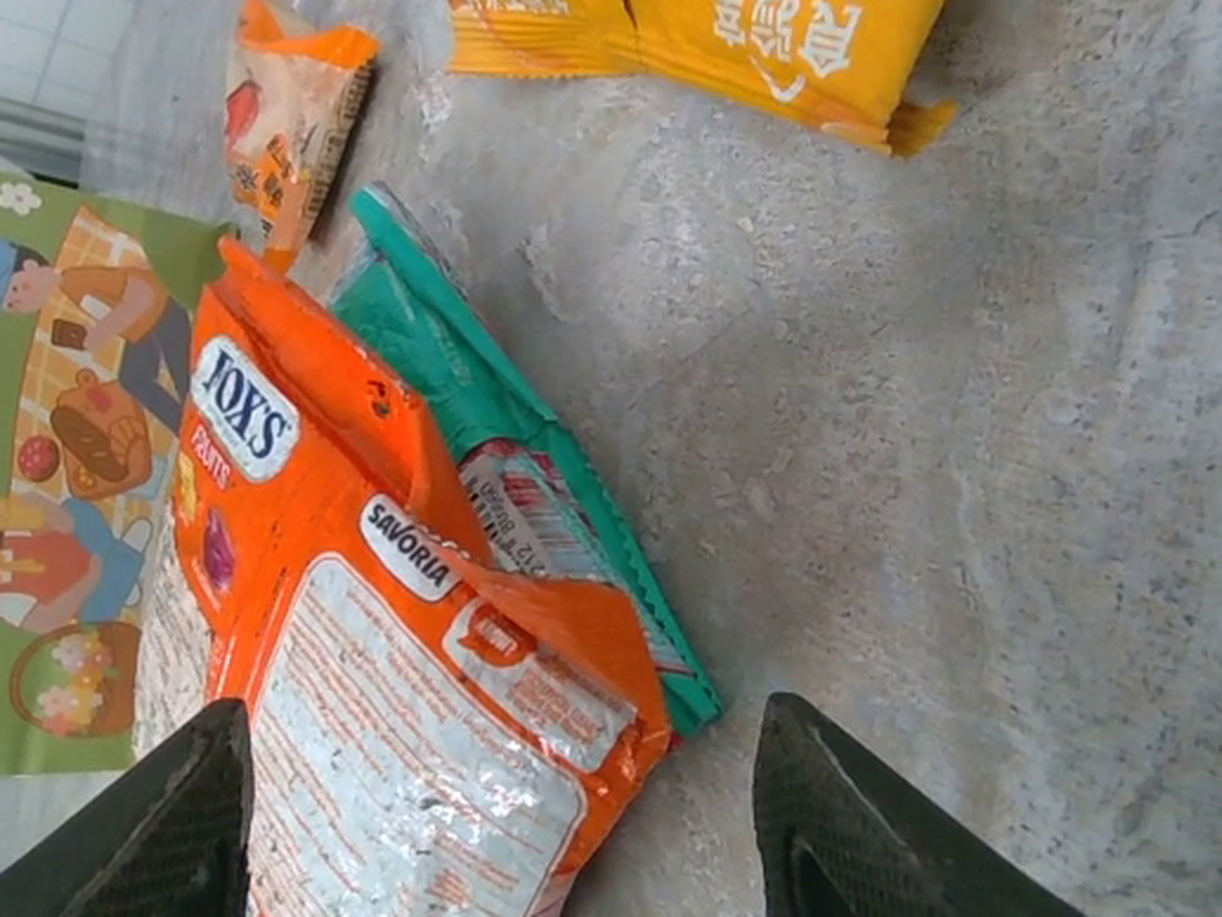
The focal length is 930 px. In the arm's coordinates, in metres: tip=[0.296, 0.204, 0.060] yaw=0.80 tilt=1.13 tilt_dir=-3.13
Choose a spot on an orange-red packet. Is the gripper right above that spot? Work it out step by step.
Orange-red packet: at (407, 740)
Where the gripper would land: (826, 724)
Error right in the picture ≈ -0.038 m
Error up in the picture ≈ -0.003 m
Picture right, in the arm's axes = (cos(yaw), sin(yaw)) = (cos(0.80), sin(0.80)) = (0.697, 0.717)
Picture up, in the arm's axes = (-sin(yaw), cos(yaw)) = (-0.717, 0.697)
Move = error right × picture right + error up × picture up = -0.038 × (0.697, 0.717) + (-0.003) × (-0.717, 0.697) = (-0.024, -0.029) m
Target = tip + move = (0.296, 0.204) + (-0.024, -0.029) = (0.272, 0.175) m
Distance to move = √((-0.024)² + (-0.029)²) = 0.038 m
Lined up (within 0.02 m)? 0.038 ≥ 0.02, so no
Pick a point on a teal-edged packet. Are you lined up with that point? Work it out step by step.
Teal-edged packet: at (537, 480)
Where the gripper would land: (826, 724)
Error right in the picture ≈ -0.038 m
Error up in the picture ≈ 0.036 m
Picture right, in the arm's axes = (cos(yaw), sin(yaw)) = (cos(0.80), sin(0.80)) = (0.697, 0.717)
Picture up, in the arm's axes = (-sin(yaw), cos(yaw)) = (-0.717, 0.697)
Move = error right × picture right + error up × picture up = -0.038 × (0.697, 0.717) + 0.036 × (-0.717, 0.697) = (-0.052, -0.002) m
Target = tip + move = (0.296, 0.204) + (-0.052, -0.002) = (0.244, 0.202) m
Distance to move = √((-0.052)² + (-0.002)²) = 0.052 m
Lined up (within 0.02 m)? 0.052 ≥ 0.02, so no
